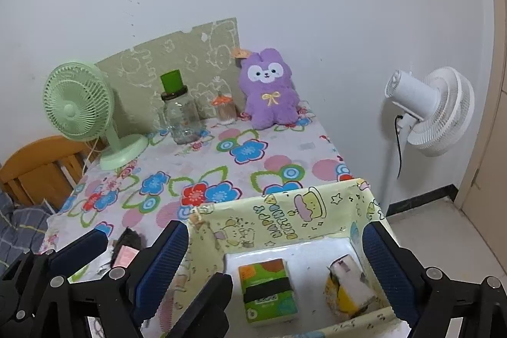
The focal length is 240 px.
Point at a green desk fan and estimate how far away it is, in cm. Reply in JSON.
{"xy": [78, 97], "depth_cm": 39.1}
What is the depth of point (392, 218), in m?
1.154
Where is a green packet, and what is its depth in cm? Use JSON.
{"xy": [269, 300], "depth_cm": 21.3}
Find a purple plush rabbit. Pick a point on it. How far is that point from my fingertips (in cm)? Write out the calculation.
Where the fingertips would meet: at (276, 224), depth ≈ 12.9 cm
Purple plush rabbit: at (264, 81), depth ≈ 56.6 cm
Ahead = object depth − fingertip depth = 56.6 − 12.9 = 43.7 cm
Right of the fingertips ≈ -2.5 cm
Down from the fingertips ≈ -22.7 cm
Distance = √(ahead² + right² + down²) = √(43.7² + (-2.5)² + (-22.7)²) = 49.3 cm
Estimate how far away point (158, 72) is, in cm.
61.2
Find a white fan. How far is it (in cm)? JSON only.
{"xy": [438, 104], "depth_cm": 54.8}
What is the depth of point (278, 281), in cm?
23.3
